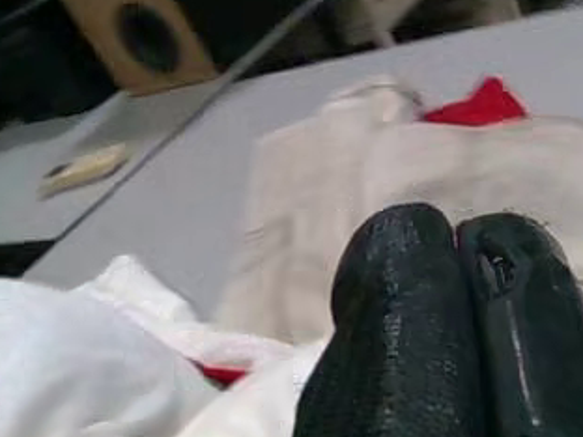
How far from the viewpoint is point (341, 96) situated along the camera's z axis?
67.3 centimetres

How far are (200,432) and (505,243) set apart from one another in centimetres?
23.8

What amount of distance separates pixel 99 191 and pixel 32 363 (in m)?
0.612

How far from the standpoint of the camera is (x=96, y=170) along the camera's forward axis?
0.960 metres

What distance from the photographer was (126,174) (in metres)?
0.931

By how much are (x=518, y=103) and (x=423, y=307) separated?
573 millimetres

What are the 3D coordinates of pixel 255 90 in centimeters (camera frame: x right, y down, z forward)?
(-4.4, -16.1, 95.9)

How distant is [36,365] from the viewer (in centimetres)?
33.1

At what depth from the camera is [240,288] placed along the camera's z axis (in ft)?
1.708

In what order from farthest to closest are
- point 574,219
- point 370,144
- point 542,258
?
point 370,144
point 574,219
point 542,258

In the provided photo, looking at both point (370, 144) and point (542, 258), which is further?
point (370, 144)

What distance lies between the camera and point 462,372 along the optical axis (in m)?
0.064

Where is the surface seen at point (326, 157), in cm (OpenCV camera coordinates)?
(2.4, -4.1, 51.6)

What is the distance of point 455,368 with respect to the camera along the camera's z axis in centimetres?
6.5

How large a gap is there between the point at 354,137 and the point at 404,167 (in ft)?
0.264

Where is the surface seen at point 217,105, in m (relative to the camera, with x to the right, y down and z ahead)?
(-0.092, -0.144, 0.982)

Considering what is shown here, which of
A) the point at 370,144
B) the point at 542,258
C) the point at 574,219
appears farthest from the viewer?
the point at 370,144

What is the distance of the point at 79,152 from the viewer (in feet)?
3.638

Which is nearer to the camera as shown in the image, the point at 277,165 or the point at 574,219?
the point at 574,219

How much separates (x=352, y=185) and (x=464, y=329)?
39.4 cm

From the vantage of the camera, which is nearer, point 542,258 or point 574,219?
point 542,258

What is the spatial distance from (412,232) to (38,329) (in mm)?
300

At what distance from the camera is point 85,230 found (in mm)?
857
